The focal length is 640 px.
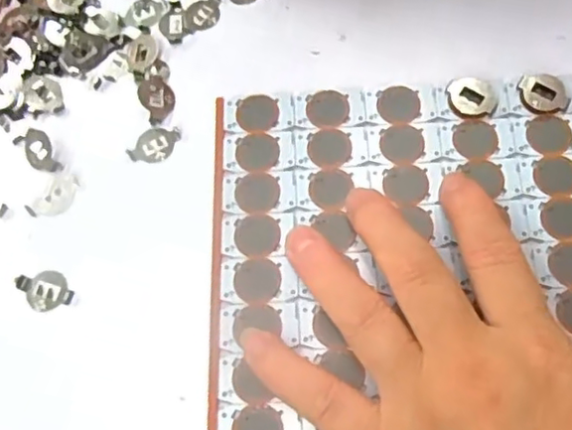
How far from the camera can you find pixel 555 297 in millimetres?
237

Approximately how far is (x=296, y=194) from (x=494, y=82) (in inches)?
3.85

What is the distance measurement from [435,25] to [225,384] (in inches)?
7.06

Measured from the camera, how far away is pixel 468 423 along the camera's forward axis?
7.55 inches

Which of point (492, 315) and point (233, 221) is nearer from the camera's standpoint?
point (492, 315)

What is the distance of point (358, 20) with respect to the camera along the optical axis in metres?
0.29

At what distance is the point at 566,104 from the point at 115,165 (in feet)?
0.63

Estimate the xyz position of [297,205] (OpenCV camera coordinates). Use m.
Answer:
(0.005, -0.004, 0.261)

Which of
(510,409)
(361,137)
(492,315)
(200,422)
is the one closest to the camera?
(510,409)

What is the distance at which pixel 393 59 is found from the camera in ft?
0.91

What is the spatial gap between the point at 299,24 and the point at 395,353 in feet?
0.52

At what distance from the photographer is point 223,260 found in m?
0.26

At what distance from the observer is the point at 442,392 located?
199 millimetres

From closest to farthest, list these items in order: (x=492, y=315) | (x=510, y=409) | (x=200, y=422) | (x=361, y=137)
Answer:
(x=510, y=409) → (x=492, y=315) → (x=200, y=422) → (x=361, y=137)

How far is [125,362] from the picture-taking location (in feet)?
0.83

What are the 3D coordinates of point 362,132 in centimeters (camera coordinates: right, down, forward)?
(3.2, -3.5, 26.8)

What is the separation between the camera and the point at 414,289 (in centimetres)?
21.6

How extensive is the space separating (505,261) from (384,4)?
138mm

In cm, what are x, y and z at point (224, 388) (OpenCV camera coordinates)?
(-2.2, 6.4, 24.1)

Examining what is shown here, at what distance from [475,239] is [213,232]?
4.08 inches

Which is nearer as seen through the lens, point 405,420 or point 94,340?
point 405,420

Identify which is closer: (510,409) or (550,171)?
(510,409)

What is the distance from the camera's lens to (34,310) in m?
0.26
